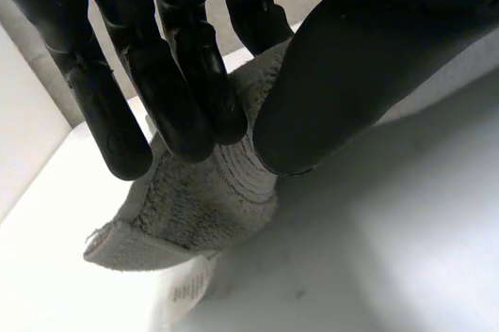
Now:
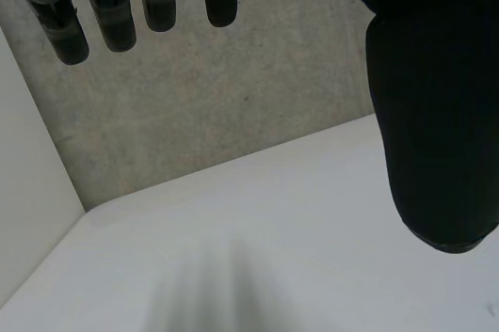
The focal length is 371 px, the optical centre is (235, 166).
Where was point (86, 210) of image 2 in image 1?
[72, 126]
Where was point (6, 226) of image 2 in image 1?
out of view
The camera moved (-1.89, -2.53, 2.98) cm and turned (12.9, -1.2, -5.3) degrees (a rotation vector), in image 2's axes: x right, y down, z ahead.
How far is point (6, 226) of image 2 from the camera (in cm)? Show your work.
Same point in image 1: out of view, so can't triangulate
Depth ≈ 46.8 cm
